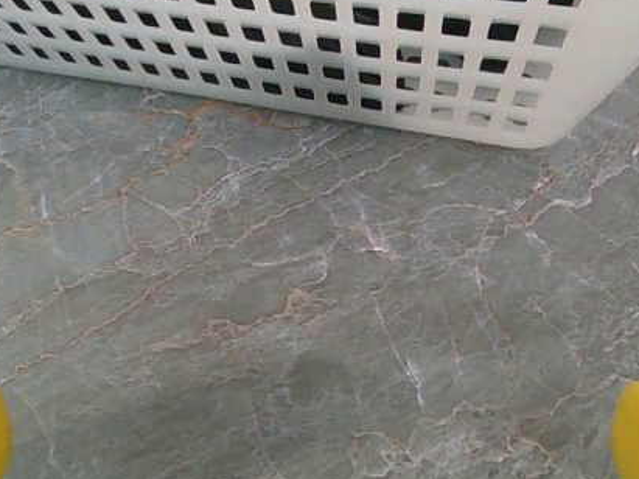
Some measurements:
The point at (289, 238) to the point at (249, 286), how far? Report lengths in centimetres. 1.9 centimetres
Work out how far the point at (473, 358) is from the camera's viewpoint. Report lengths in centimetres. 15.9 centimetres
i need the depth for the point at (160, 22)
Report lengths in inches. 6.7 inches
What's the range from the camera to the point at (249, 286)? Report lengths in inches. 6.8 inches
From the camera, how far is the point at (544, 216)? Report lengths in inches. 7.1 inches
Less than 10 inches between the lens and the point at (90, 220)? Yes
